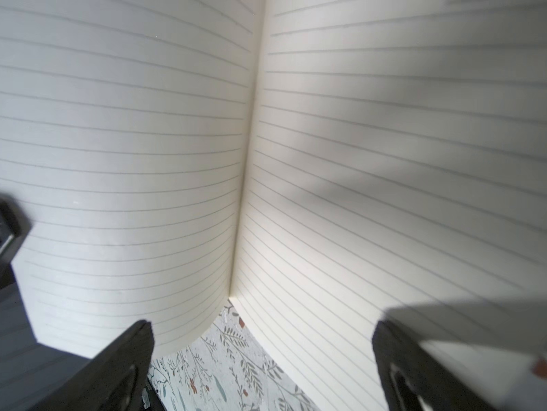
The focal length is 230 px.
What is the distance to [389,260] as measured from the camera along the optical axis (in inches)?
3.71

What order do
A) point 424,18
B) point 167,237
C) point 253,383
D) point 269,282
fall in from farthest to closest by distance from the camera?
point 253,383 → point 269,282 → point 167,237 → point 424,18

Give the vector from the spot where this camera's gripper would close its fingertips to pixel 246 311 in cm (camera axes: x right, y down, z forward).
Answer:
(-1.7, 2.4, 7.5)

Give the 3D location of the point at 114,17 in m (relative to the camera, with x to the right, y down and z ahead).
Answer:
(-0.053, -0.058, 0.073)

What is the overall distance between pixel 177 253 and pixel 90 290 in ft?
0.148

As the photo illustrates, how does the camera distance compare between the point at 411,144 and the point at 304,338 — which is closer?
the point at 411,144

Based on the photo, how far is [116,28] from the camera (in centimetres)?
7.4

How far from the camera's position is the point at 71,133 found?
0.084m

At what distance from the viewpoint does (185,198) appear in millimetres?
110

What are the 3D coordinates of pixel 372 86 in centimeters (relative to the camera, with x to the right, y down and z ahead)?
(3.5, -4.0, 8.3)

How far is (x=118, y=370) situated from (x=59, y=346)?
0.106m

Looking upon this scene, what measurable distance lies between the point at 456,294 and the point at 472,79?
0.206 feet

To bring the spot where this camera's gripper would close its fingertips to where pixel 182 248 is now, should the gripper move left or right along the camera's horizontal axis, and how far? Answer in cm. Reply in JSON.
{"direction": "left", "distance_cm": 4.6}

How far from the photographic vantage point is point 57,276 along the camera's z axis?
0.360 ft

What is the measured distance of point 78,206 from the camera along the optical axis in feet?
0.316

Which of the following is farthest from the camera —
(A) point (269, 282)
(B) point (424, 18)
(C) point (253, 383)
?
(C) point (253, 383)

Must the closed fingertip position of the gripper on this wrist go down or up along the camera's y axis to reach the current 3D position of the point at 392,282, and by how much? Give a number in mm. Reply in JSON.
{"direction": "up", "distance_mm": 20}

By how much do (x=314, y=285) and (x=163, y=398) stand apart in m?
0.455

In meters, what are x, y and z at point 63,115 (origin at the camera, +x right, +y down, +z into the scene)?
(-0.078, -0.031, 0.081)

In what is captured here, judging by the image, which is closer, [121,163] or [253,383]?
[121,163]

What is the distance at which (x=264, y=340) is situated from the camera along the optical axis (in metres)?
0.162

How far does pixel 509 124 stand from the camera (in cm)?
6.4

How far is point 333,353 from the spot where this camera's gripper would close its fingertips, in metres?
0.047

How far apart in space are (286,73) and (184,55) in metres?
0.044

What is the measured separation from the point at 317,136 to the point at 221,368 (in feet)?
0.734

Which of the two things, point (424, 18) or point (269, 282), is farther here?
point (269, 282)

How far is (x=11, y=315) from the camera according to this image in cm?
55.2
